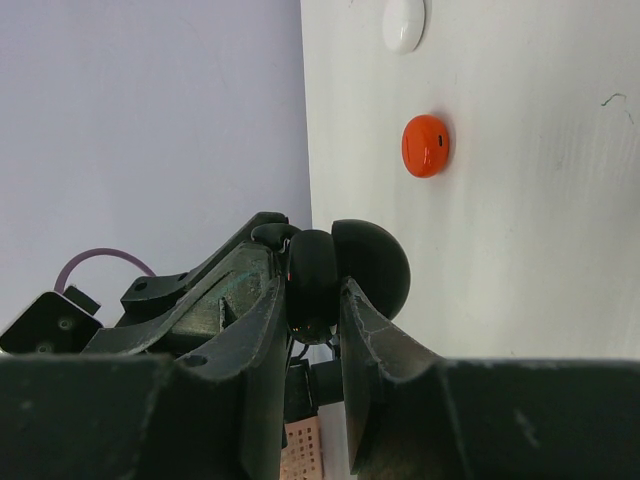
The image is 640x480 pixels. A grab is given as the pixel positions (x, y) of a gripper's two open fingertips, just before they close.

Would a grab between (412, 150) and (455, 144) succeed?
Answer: Yes

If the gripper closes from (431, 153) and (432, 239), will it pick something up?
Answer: No

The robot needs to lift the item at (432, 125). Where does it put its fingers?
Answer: [[431, 100], [432, 190]]

